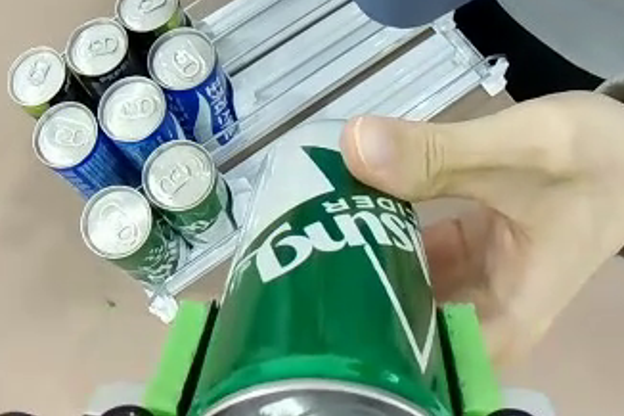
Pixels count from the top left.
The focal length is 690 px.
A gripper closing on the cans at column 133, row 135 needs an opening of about 2 inches.
